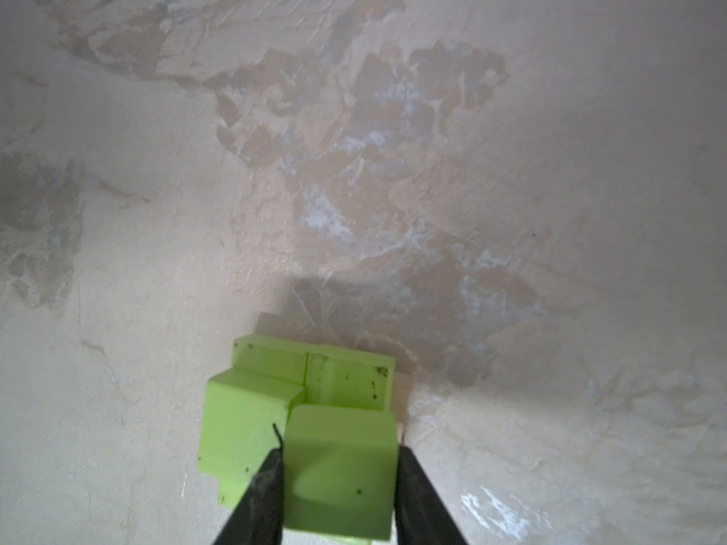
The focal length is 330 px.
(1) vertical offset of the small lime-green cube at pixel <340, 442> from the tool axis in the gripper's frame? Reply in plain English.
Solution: About 0.016 m up.
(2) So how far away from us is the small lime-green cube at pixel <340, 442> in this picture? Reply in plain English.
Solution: Approximately 0.083 m.
